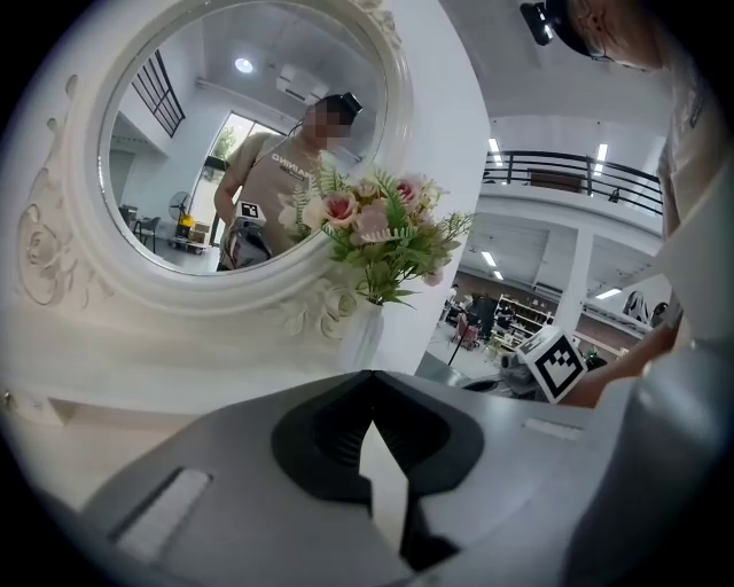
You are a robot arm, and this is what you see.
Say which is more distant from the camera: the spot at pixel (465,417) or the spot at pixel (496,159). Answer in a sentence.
In this photo, of the spot at pixel (465,417) and the spot at pixel (496,159), the more distant one is the spot at pixel (496,159).
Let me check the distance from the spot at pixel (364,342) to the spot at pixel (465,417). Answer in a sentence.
The actual distance between the spot at pixel (364,342) and the spot at pixel (465,417) is close to 22.2 cm.
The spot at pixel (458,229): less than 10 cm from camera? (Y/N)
N
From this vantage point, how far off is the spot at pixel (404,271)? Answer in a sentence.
Measured from the camera, the spot at pixel (404,271) is 27.8 cm away.
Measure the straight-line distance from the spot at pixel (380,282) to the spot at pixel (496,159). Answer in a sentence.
In the real scene, the spot at pixel (380,282) and the spot at pixel (496,159) are separated by 373.8 cm, point to point.
